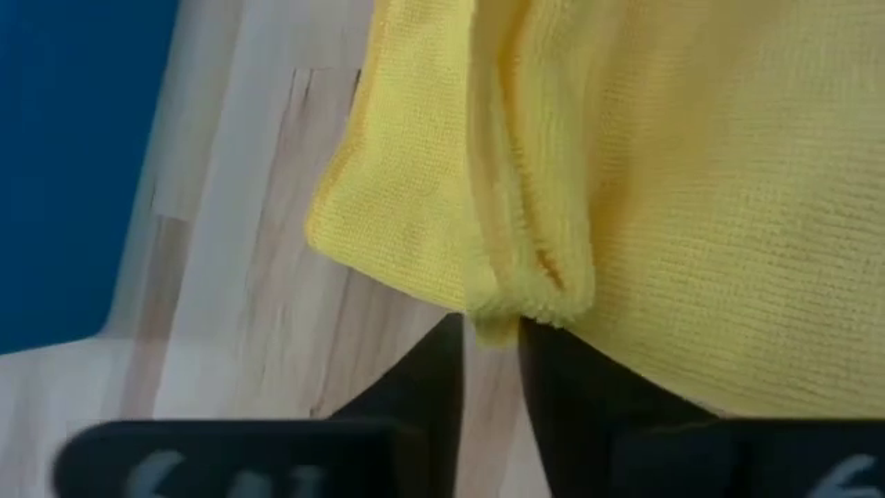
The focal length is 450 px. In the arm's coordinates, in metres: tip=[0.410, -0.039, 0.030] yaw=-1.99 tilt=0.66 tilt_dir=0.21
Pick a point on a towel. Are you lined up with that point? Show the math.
Towel: pixel (603, 177)
Going straight down, the gripper lands at: (487, 332)
Offset right in the image: about 0.027 m
Offset up in the image: about 0.042 m
Image right, in the arm's axes = (cos(yaw), sin(yaw)) = (cos(-1.99), sin(-1.99)) = (-0.407, -0.913)
Image up, in the arm's axes = (-sin(yaw), cos(yaw)) = (0.913, -0.407)
Move = offset right * image right + offset up * image up = 0.027 * (-0.407, -0.913) + 0.042 * (0.913, -0.407) = (0.027, -0.042) m
Target = tip + move = (0.410, -0.039) + (0.027, -0.042) = (0.437, -0.081) m
Distance to move = sqrt(0.027^2 + (-0.042)^2) = 0.050 m
Lined up (within 0.02 m)? 0.050 >= 0.02, so no
